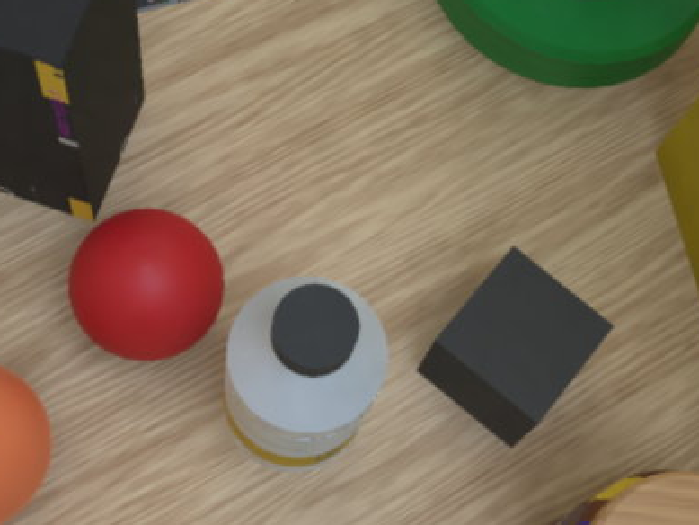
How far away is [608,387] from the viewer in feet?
2.03

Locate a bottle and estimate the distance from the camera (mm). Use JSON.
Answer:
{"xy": [302, 373], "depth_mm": 488}

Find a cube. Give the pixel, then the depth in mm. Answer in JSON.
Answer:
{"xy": [514, 347], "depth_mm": 565}

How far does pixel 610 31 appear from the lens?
0.63 metres

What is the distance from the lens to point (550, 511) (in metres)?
0.60

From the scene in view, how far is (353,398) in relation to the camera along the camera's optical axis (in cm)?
50.9

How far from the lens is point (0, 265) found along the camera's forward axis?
0.61m

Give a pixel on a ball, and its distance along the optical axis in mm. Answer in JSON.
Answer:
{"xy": [146, 284], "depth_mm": 549}

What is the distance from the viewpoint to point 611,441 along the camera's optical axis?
611mm

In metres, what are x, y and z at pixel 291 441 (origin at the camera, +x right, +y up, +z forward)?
(-0.021, -0.066, 0.529)

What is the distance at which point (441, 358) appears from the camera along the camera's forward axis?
57.6cm

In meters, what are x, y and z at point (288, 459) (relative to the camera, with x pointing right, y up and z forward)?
(-0.024, -0.078, 0.564)

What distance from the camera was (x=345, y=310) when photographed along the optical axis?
487 mm
